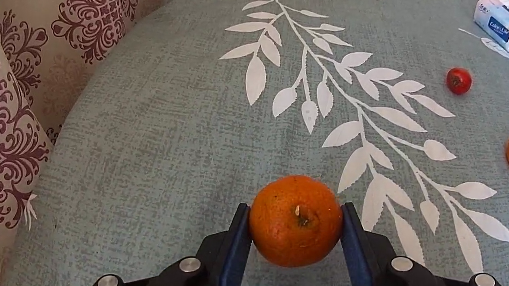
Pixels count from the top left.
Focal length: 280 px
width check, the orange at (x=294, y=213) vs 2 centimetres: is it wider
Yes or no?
yes
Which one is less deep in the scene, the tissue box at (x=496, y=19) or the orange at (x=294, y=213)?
Looks like the orange.
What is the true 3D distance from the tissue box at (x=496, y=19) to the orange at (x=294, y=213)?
I'd say 43.7 centimetres.
